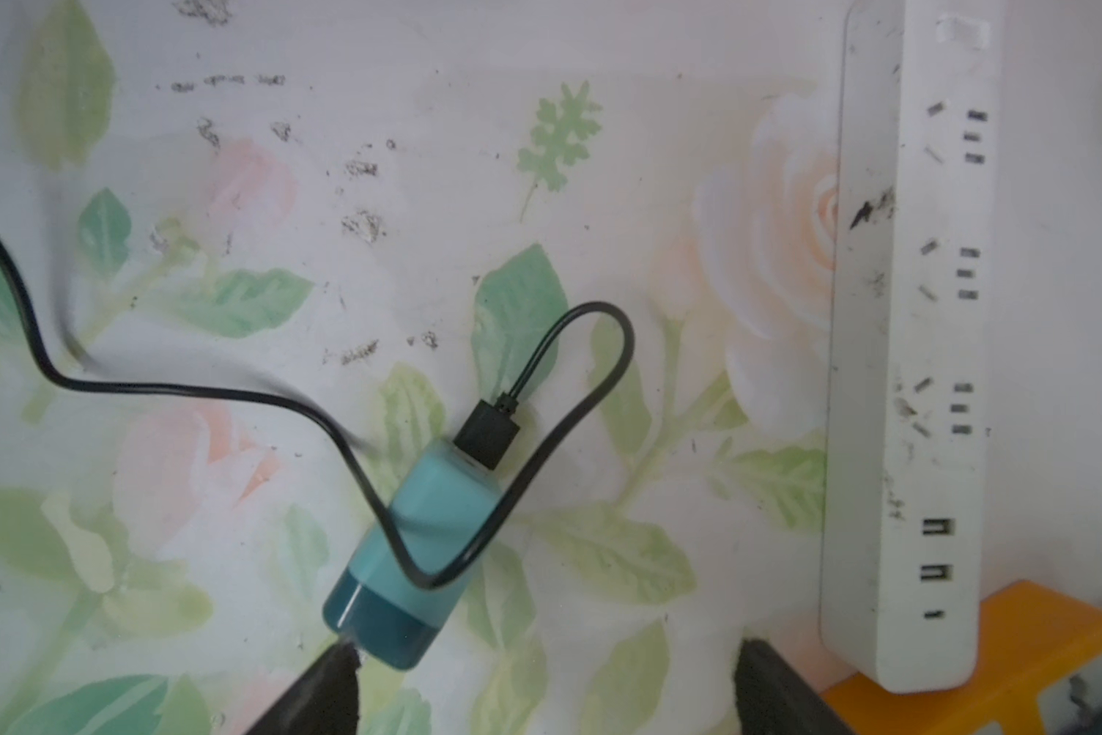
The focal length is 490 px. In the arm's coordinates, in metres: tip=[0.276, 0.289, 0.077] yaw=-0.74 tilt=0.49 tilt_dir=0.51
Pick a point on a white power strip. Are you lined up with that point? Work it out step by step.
White power strip: at (924, 48)
Where the gripper would land: (516, 545)
Gap right in the picture ≈ 0.128 m
Gap up in the picture ≈ 0.152 m
Picture right, in the arm's axes = (cos(yaw), sin(yaw)) = (cos(-0.74), sin(-0.74)) = (0.738, -0.674)
Picture up, in the arm's axes = (-sin(yaw), cos(yaw)) = (0.674, 0.738)
Move = gap right · picture right + gap up · picture up = 0.128 · (0.738, -0.674) + 0.152 · (0.674, 0.738) = (0.197, 0.026) m
New position = tip + move = (0.276, 0.289) + (0.197, 0.026) = (0.473, 0.315) m
Length of the move = √(0.197² + 0.026²) = 0.199 m
Lined up (within 0.02 m)? 0.199 ≥ 0.02, so no
